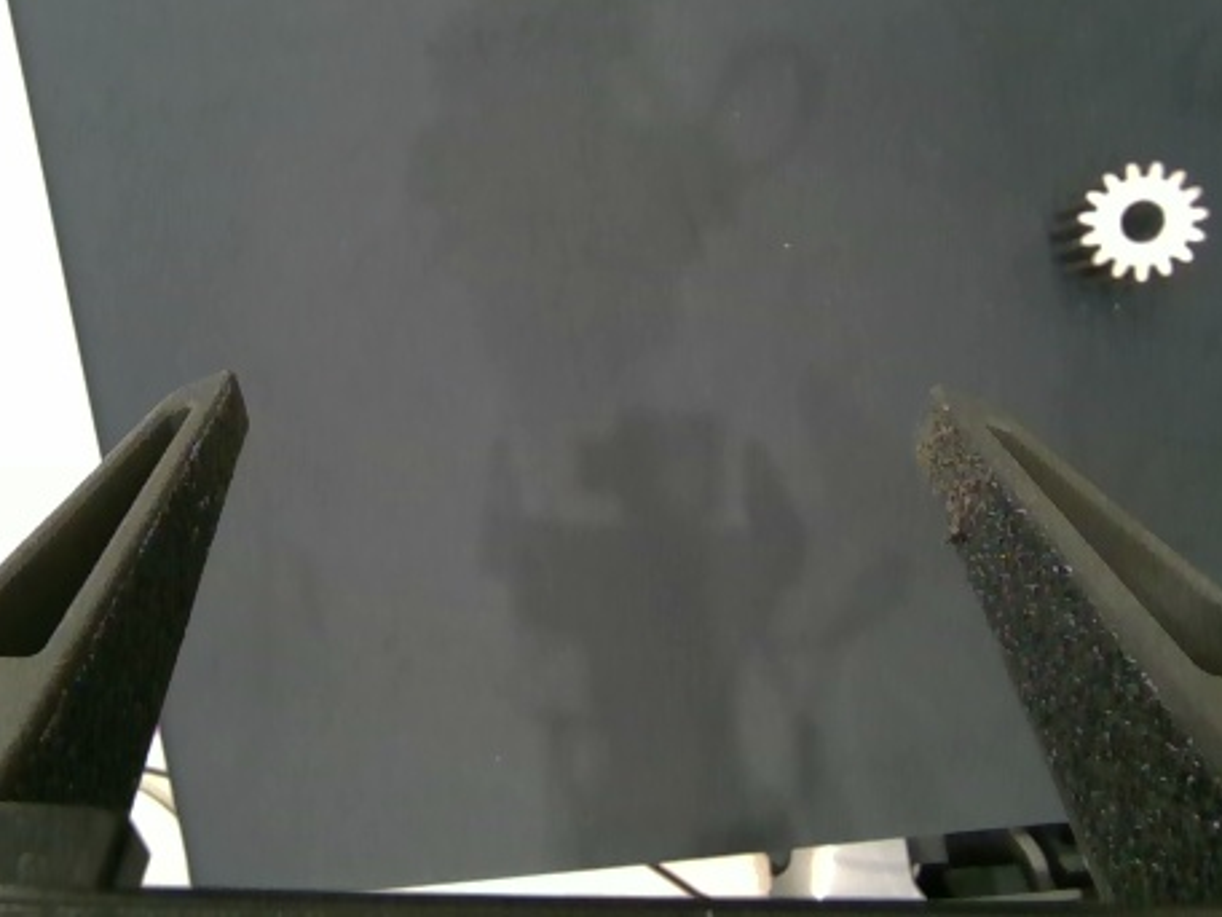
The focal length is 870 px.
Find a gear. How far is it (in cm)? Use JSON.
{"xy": [1137, 223], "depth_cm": 32.0}
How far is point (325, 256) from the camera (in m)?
0.381
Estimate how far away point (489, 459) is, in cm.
37.8
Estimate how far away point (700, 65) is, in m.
0.354
